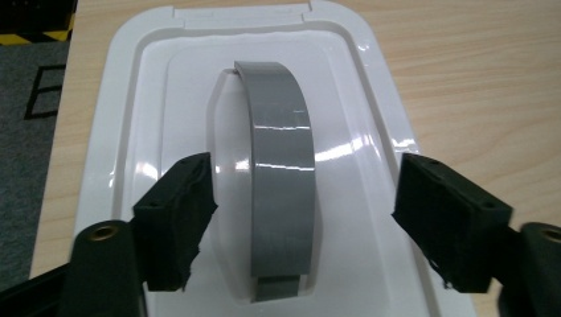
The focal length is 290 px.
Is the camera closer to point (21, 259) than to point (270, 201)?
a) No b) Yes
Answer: a)
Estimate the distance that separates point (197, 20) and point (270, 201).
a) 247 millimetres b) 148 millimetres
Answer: b)
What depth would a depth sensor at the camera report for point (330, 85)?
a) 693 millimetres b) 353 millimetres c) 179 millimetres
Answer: c)
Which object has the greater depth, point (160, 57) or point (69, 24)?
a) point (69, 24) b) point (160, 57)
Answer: a)
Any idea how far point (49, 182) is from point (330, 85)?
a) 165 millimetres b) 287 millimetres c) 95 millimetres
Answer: a)
